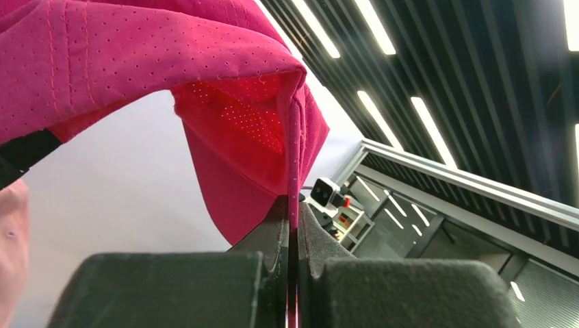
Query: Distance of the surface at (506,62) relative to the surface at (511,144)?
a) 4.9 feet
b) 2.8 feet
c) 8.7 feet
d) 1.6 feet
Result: b)
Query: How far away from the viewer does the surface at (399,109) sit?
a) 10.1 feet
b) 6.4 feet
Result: a)
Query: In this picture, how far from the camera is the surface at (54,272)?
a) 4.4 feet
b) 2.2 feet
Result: b)
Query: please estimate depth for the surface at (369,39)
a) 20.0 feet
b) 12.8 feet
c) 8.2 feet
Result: c)
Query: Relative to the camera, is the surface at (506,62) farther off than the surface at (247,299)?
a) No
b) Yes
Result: b)
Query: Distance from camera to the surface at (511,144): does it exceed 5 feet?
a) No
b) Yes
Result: b)
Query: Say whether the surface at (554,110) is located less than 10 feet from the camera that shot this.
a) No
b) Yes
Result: b)
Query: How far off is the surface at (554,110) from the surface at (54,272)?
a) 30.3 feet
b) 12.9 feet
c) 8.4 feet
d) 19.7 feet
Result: c)
